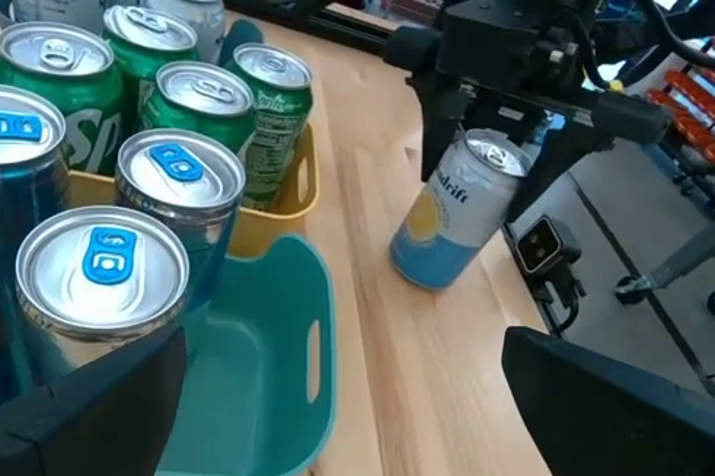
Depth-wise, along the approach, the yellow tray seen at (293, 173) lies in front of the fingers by 0.29 m.
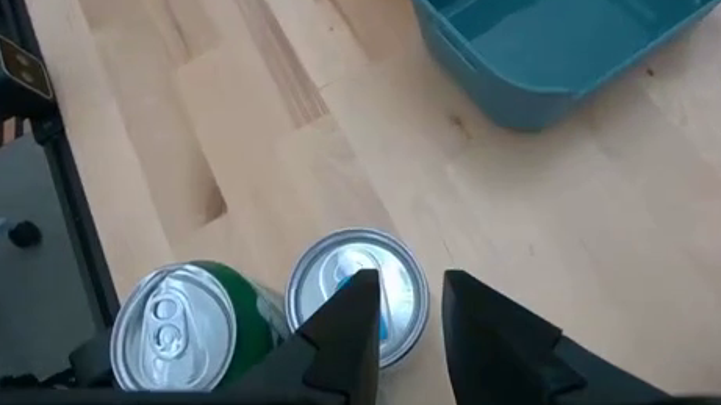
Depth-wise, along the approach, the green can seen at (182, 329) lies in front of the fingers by 0.07 m.
